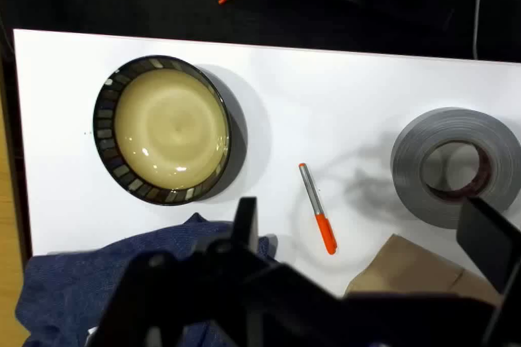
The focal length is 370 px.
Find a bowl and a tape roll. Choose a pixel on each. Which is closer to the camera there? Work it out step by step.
Bowl: pixel (174, 129), depth ≈ 53.8 cm
Tape roll: pixel (409, 168), depth ≈ 46.0 cm
Compare the depths: 46.0 < 53.8
Closer to the camera: tape roll
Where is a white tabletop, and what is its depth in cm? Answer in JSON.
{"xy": [313, 102], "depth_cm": 51.2}
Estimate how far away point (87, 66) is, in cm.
55.6
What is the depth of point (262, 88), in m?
0.52
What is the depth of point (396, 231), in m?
0.53
